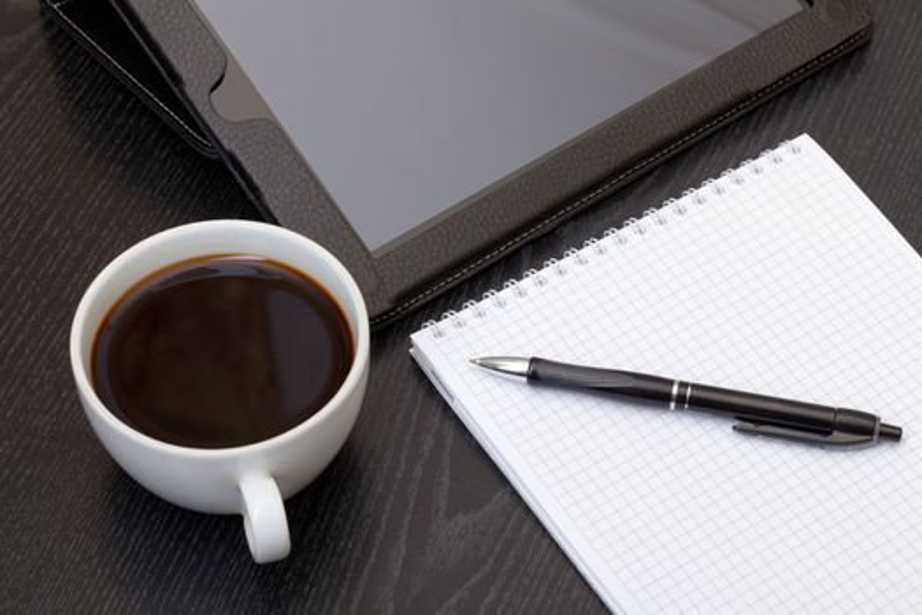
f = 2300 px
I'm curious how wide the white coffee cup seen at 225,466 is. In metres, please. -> 0.083m
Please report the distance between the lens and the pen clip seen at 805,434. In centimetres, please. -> 72.6cm
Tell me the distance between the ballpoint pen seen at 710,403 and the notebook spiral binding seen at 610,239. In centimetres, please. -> 7.4cm
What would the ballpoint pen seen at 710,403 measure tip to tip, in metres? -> 0.138m
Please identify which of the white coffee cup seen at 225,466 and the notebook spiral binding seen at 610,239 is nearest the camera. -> the white coffee cup
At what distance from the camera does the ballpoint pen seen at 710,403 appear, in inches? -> 28.6in
